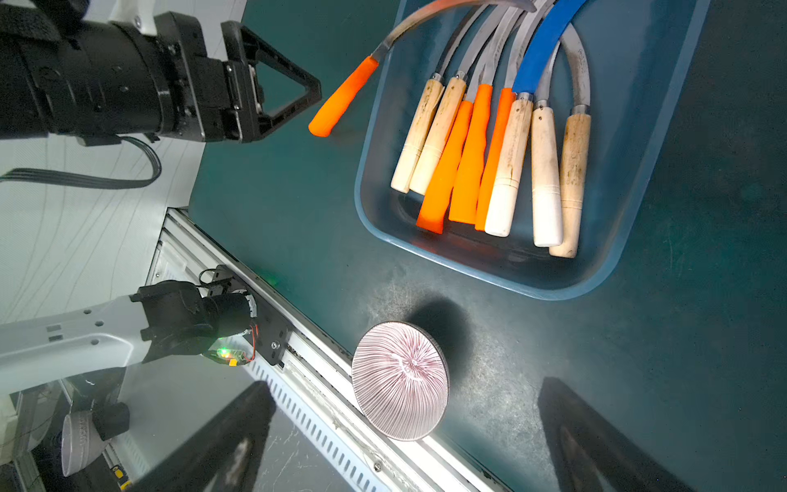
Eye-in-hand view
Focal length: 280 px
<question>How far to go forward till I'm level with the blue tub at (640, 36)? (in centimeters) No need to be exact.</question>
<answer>25 cm or so.</answer>
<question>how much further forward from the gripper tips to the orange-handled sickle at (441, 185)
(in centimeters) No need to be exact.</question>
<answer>24 cm in the pointing direction.</answer>
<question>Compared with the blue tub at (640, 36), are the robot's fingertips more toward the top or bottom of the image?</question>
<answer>The robot's fingertips are nearer the bottom of the image than the blue tub at (640, 36).</answer>
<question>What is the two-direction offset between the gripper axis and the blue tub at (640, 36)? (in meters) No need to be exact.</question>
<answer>It's 0.23 m right and 0.13 m up in the gripper's frame.</answer>
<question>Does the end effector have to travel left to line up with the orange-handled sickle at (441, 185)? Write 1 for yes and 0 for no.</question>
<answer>0</answer>
